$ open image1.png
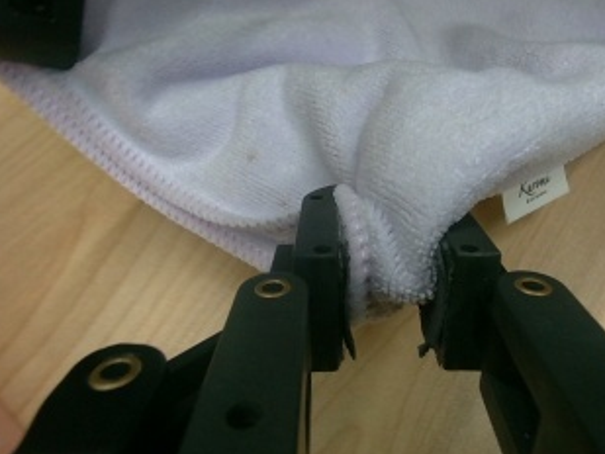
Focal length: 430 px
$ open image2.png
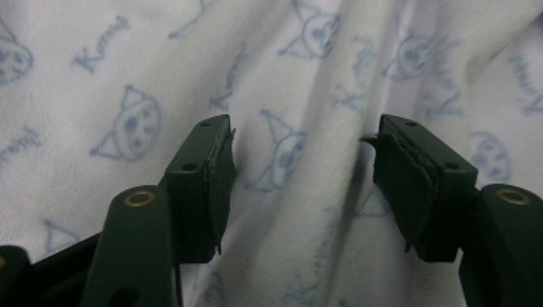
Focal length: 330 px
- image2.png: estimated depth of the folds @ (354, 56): 0.113 m
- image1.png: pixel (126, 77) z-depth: 0.126 m
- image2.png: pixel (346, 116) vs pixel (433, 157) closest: pixel (433, 157)
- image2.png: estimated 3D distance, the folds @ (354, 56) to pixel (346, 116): 0.023 m
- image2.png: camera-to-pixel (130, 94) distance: 0.116 m
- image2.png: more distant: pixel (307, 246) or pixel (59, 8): pixel (59, 8)
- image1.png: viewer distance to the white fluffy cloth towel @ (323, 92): 0.125 m
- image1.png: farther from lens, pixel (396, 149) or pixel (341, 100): pixel (341, 100)
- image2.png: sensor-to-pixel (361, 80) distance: 0.110 m
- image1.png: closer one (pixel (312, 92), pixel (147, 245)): pixel (312, 92)
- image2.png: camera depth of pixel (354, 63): 0.112 m
